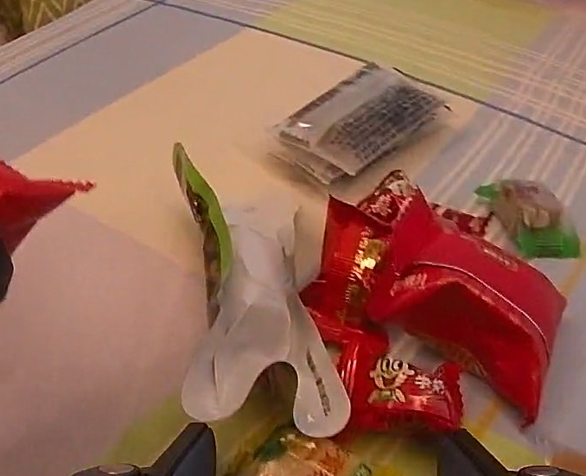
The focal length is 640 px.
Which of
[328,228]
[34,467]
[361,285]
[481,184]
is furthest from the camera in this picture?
[481,184]

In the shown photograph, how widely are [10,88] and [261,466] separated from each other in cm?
25.9

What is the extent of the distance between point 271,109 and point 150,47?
3.99 inches

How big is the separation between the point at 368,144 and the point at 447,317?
97 mm

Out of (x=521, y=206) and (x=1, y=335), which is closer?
(x=1, y=335)

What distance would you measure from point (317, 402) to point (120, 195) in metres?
0.129

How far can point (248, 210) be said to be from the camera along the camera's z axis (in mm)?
216

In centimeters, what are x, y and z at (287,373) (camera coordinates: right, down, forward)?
(-0.2, 3.5, 16.7)

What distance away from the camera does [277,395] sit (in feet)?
0.568

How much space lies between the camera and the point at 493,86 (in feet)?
1.061

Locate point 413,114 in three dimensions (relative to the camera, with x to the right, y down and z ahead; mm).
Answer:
(51, -53, 269)

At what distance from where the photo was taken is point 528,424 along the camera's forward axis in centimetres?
16.9

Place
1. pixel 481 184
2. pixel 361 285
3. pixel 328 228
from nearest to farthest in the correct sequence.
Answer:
pixel 361 285 < pixel 328 228 < pixel 481 184

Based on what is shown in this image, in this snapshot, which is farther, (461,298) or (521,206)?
(521,206)

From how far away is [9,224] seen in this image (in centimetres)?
13.6

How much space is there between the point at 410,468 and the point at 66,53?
0.299 meters

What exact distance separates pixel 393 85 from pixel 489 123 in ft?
0.176

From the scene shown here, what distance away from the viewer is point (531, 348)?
6.59 inches

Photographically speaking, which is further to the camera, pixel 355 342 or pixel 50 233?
pixel 50 233

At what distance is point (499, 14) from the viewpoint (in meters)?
0.404

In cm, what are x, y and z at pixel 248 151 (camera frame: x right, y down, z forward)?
(-1.9, -3.6, 27.1)

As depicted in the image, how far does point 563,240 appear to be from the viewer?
227 millimetres

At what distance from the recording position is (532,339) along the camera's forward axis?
0.167m
